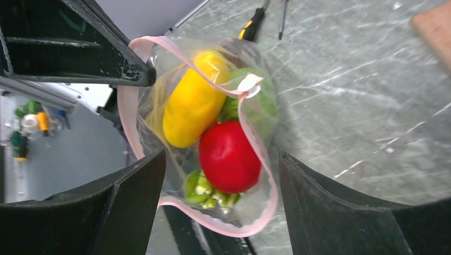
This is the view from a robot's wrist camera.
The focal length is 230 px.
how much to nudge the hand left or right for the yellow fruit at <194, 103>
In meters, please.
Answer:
left by 0.031
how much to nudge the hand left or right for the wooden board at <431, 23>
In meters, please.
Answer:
right by 0.319
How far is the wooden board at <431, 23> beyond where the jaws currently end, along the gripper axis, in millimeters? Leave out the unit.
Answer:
271
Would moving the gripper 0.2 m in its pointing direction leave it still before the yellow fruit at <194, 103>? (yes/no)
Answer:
no
